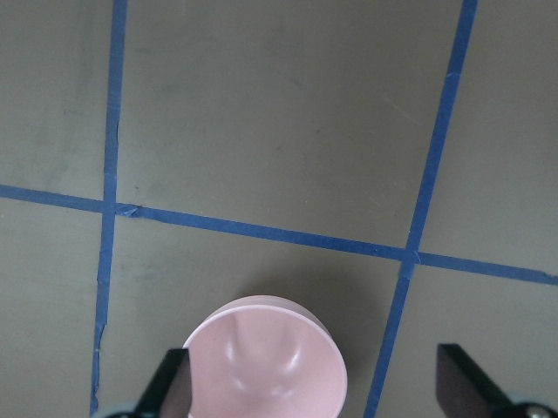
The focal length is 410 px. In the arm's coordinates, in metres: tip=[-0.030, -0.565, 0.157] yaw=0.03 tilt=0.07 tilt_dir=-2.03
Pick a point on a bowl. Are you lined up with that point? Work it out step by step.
Bowl: at (266, 360)
Going straight down, the gripper lands at: (303, 251)
Gap right in the image ≈ -0.033 m
Gap up in the image ≈ -0.093 m
Image right, in the arm's axes = (cos(yaw), sin(yaw)) = (cos(0.03), sin(0.03)) = (1.000, 0.030)
Image up, in the arm's axes = (-sin(yaw), cos(yaw)) = (-0.030, 1.000)
Move = gap right × image right + gap up × image up = -0.033 × (1.000, 0.030) + (-0.093) × (-0.030, 1.000) = (-0.030, -0.094) m
Target = tip + move = (-0.030, -0.565) + (-0.030, -0.094) = (-0.060, -0.659) m
Length of the move = √((-0.030)² + (-0.094)²) = 0.099 m
Lined up (within 0.02 m)? 0.099 ≥ 0.02, so no
